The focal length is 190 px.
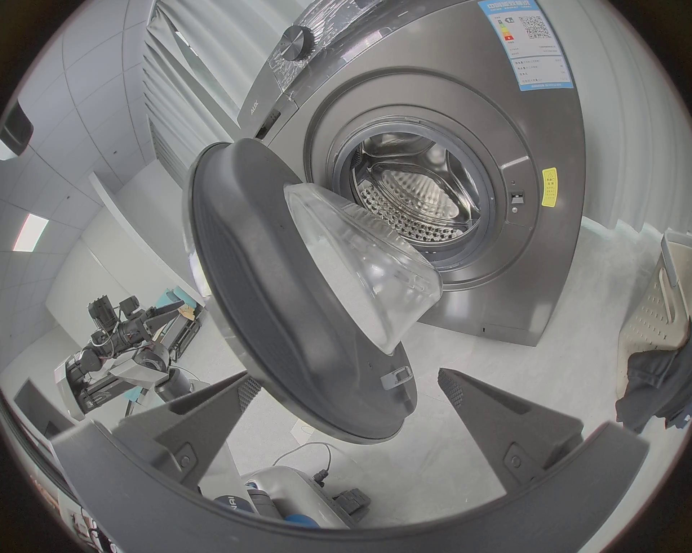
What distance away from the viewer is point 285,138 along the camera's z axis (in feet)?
1.075

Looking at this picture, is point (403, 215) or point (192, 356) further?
point (192, 356)

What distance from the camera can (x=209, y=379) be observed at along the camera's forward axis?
1.181m

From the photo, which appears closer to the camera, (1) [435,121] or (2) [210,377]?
(1) [435,121]

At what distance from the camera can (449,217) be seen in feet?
1.823

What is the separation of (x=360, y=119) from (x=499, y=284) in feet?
1.270

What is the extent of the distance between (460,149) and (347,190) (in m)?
0.251

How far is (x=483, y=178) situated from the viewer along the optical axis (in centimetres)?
20.3

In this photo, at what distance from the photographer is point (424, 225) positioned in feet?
1.887

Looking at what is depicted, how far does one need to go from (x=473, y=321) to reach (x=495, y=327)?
6.2 cm

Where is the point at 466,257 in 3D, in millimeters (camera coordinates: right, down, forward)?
(227, -34, 320)

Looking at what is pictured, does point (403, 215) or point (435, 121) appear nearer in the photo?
point (435, 121)

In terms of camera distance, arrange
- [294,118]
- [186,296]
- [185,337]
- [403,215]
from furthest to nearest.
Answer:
[186,296], [185,337], [403,215], [294,118]

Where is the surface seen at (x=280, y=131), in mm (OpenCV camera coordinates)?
(-134, -297, 318)

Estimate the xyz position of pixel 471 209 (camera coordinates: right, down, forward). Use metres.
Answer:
(0.385, -0.204, 0.497)

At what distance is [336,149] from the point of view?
305mm

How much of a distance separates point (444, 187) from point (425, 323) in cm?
45.4

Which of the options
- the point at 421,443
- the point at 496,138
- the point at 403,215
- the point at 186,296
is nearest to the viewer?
the point at 496,138

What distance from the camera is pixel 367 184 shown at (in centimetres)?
63.2

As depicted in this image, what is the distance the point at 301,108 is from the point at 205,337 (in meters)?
2.298

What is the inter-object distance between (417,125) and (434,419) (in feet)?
2.144

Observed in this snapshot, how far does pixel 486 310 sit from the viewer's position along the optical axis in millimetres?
384

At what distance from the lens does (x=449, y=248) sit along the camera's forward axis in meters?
0.379
